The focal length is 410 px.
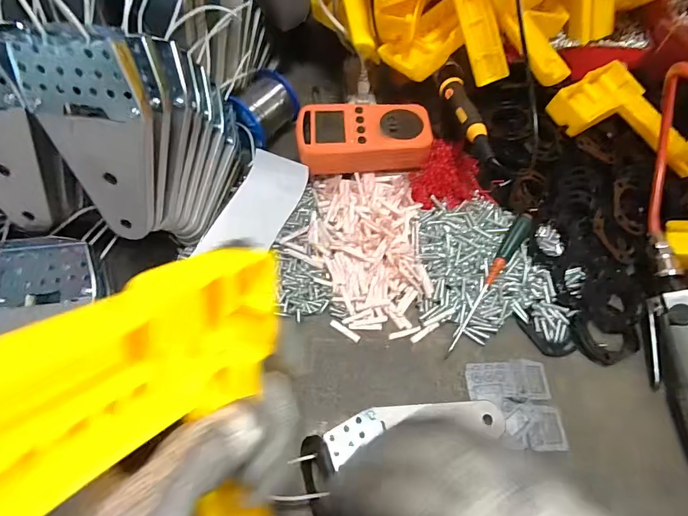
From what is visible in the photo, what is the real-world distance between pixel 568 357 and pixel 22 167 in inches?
17.41

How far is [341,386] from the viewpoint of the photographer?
332 millimetres

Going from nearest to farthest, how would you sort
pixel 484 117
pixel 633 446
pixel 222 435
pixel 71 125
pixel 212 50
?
pixel 222 435 → pixel 71 125 → pixel 633 446 → pixel 212 50 → pixel 484 117

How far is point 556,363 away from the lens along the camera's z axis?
34.3cm

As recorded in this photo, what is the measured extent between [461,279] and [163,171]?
259mm

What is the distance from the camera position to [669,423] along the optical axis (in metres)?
0.318

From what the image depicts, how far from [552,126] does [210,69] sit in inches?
13.62

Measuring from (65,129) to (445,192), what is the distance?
30.3cm

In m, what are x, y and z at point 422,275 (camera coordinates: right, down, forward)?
(0.073, 0.016, 0.367)

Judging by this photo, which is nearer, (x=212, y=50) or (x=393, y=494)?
(x=393, y=494)

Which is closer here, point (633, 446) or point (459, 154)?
point (633, 446)

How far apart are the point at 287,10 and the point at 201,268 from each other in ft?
1.325

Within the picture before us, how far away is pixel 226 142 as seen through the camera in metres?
0.391

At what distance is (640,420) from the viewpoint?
321 mm

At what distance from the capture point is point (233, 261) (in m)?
0.178

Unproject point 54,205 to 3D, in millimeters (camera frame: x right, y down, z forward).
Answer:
(-213, -38, 312)

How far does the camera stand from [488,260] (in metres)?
0.367

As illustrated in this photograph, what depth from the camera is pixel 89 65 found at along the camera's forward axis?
0.236 meters

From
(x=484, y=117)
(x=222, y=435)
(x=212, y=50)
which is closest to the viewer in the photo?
(x=222, y=435)

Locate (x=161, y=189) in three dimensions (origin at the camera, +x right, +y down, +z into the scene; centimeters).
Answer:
(-13.5, -5.1, 31.0)

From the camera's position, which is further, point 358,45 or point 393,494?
point 358,45

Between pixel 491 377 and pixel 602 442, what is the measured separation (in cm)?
9.7

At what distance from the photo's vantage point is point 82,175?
28.1 centimetres
